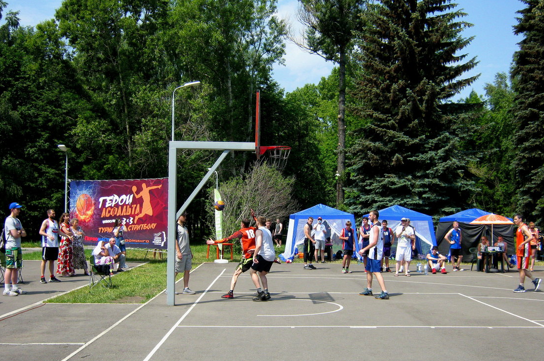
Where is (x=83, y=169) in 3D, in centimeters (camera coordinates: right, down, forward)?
(-1427, -86, 3572)

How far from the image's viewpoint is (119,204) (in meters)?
19.4

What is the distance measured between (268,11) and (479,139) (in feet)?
100

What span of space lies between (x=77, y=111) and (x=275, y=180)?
57.2 feet

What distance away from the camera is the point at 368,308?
33.1 ft

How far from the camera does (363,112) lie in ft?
97.9

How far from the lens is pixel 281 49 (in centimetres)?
3581

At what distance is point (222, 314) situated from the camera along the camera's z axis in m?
9.27

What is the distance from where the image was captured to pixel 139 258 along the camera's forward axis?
69.7ft

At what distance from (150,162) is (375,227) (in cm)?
2618

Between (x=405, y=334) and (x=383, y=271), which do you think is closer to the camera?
(x=405, y=334)

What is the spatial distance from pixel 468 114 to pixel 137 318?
2558cm

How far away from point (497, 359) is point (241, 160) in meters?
30.7

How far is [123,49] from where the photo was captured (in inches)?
1378

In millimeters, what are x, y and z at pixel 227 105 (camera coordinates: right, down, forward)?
(-3189, -5447, 34236)

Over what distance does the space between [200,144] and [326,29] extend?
87.0ft

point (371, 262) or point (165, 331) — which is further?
point (371, 262)

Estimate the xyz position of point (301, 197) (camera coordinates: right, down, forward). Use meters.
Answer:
(2.58, 1.53, 41.61)

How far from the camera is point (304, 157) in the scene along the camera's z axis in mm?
44022

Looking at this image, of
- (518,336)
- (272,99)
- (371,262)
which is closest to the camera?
(518,336)

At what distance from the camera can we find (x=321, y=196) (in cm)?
4415

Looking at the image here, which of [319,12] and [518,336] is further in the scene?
[319,12]

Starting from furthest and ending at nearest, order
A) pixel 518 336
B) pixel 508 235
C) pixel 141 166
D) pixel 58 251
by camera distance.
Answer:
pixel 141 166, pixel 508 235, pixel 58 251, pixel 518 336
